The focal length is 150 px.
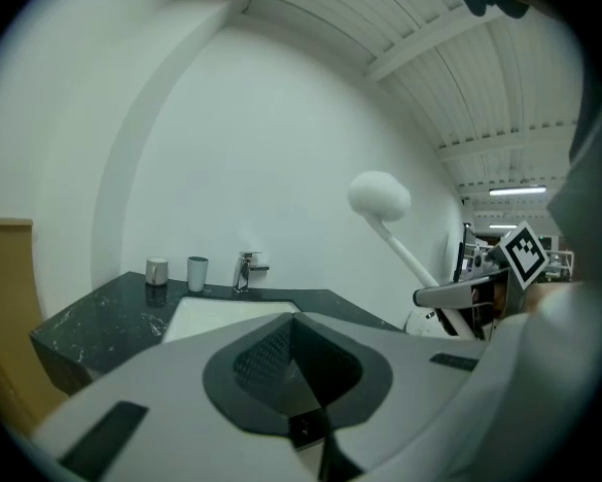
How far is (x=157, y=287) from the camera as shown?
476 mm

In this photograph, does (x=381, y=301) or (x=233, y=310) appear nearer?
(x=233, y=310)

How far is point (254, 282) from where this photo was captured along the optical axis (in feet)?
2.490

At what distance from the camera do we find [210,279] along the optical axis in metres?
0.663

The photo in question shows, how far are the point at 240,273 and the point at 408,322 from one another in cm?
193.3

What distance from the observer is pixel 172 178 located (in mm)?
530

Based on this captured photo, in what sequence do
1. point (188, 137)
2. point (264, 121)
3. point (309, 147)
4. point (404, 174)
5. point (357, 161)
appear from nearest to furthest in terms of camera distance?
point (188, 137)
point (264, 121)
point (309, 147)
point (357, 161)
point (404, 174)

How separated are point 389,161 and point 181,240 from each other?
148.8cm

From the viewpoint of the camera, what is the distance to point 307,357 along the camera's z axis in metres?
0.086

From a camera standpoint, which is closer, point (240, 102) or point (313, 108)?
point (240, 102)

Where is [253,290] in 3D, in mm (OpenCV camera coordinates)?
(-231, 248, 727)

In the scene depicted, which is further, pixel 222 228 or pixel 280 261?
pixel 280 261

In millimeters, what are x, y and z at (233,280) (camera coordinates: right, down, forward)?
(-332, 197, 712)

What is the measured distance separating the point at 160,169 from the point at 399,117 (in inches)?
75.26

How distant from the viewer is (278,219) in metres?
0.774

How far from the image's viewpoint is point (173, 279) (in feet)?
1.915

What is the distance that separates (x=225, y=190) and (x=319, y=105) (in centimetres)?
78.5

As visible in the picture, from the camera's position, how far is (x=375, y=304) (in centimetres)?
118.2

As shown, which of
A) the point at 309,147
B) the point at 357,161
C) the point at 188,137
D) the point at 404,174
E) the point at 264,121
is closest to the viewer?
the point at 188,137

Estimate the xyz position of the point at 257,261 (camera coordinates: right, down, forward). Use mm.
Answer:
(-215, 101, 754)

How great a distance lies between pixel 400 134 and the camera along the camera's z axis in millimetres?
1133

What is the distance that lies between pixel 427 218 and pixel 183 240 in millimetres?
2030

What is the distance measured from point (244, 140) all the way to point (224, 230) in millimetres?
449
